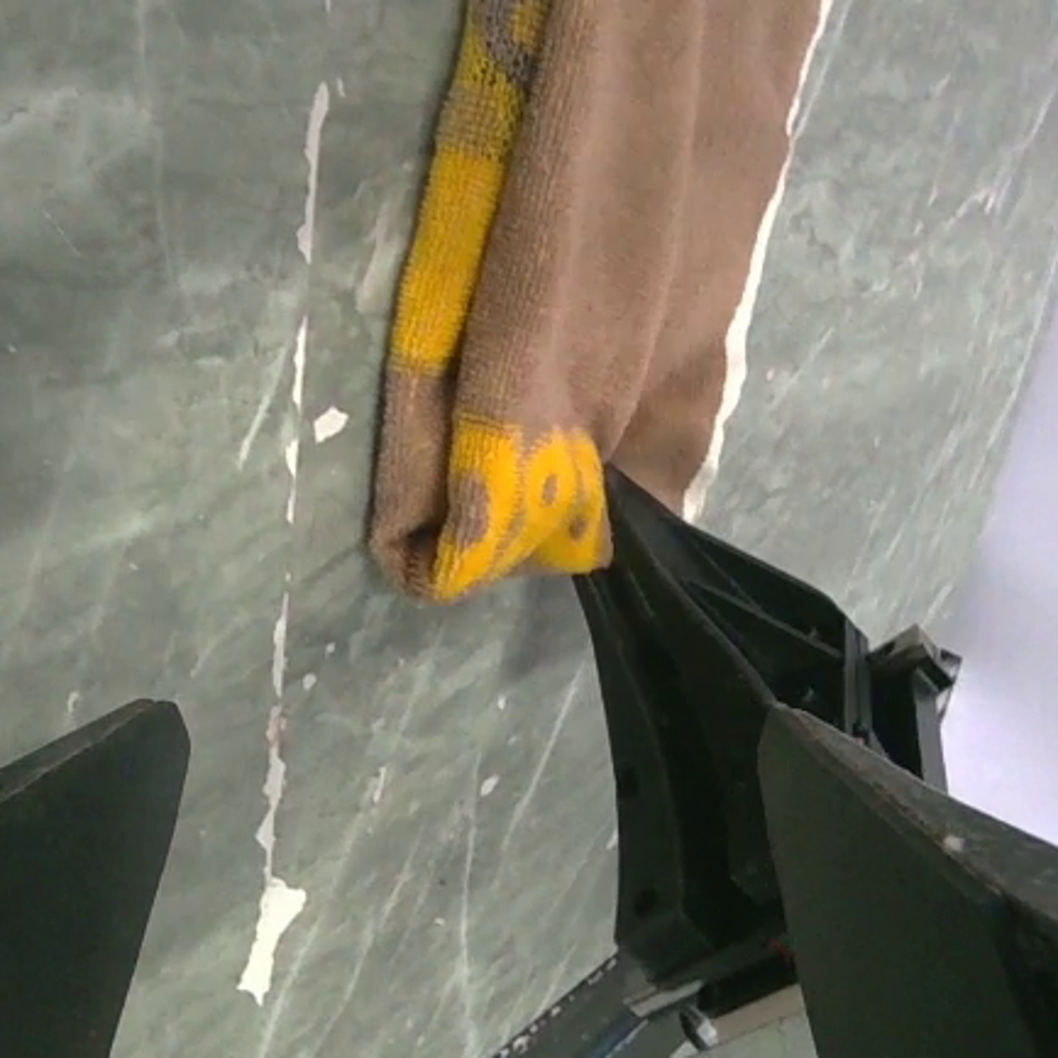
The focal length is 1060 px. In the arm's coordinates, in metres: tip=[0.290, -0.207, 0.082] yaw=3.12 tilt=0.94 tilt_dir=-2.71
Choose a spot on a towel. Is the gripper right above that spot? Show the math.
Towel: pixel (616, 108)
Going straight down, the gripper lands at: (145, 548)
Offset right in the picture ≈ 0.101 m
Offset up in the picture ≈ 0.069 m
Picture right, in the arm's axes = (cos(yaw), sin(yaw)) = (cos(3.12), sin(3.12)) = (-1.000, 0.022)
Picture up, in the arm's axes = (-sin(yaw), cos(yaw)) = (-0.022, -1.000)
Move = offset right × picture right + offset up × picture up = 0.101 × (-1.000, 0.022) + 0.069 × (-0.022, -1.000) = (-0.103, -0.067) m
Target = tip + move = (0.290, -0.207) + (-0.103, -0.067) = (0.187, -0.274) m
Length of the move = √((-0.103)² + (-0.067)²) = 0.123 m
Lined up (within 0.02 m)? 0.123 ≥ 0.02, so no
